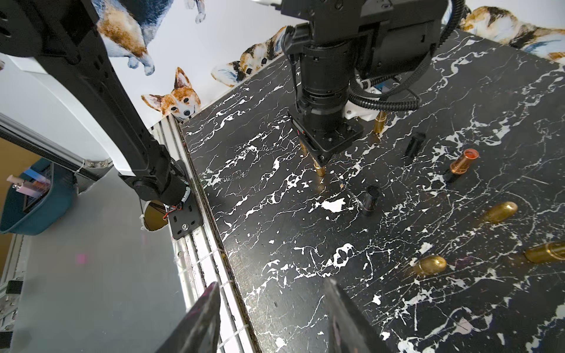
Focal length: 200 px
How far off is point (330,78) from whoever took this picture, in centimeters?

19.6

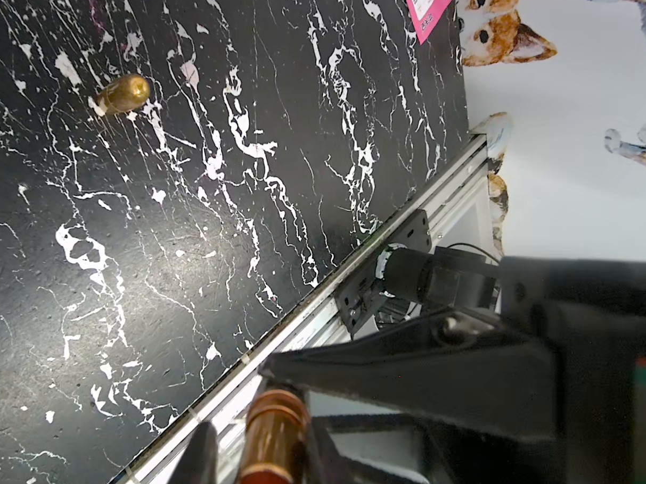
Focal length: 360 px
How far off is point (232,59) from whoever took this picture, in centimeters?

30.5

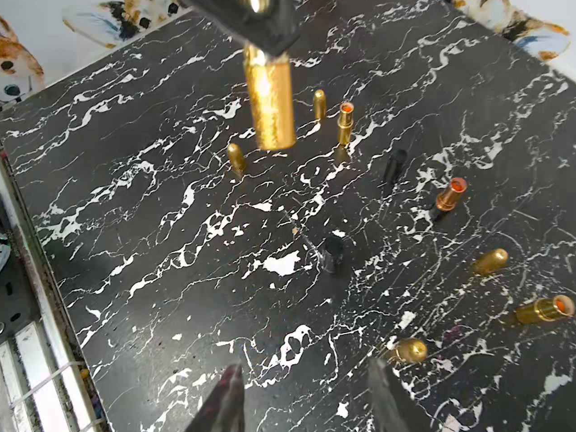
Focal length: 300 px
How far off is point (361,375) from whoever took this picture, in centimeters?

30.2

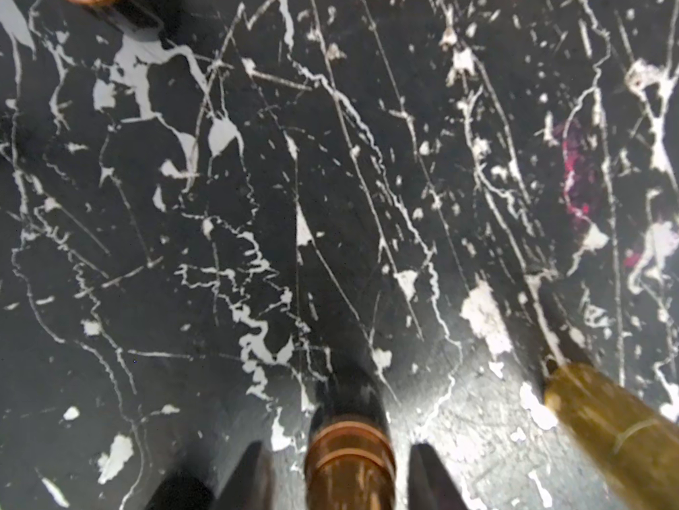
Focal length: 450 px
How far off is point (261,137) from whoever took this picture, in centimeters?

12.2

